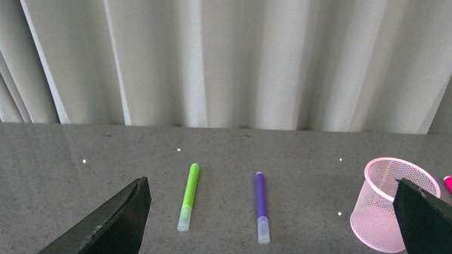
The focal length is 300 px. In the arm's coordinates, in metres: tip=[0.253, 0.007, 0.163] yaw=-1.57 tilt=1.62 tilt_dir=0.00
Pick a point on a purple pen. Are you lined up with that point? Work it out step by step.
Purple pen: at (261, 206)
Where the gripper would land if it went straight down: below the picture
Gap right in the picture ≈ 0.029 m
Gap up in the picture ≈ 0.270 m
Picture right, in the arm's axes = (cos(yaw), sin(yaw)) = (cos(-1.57), sin(-1.57)) = (0.001, -1.000)
Picture up, in the arm's axes = (-sin(yaw), cos(yaw)) = (1.000, 0.001)
Move = gap right * picture right + gap up * picture up = 0.029 * (0.001, -1.000) + 0.270 * (1.000, 0.001) = (0.270, -0.029) m
Target = tip + move = (0.253, 0.007) + (0.270, -0.029) = (0.523, -0.022) m
Distance to move = sqrt(0.270^2 + (-0.029)^2) = 0.272 m
Lined up (within 0.02 m)? 0.272 >= 0.02, so no
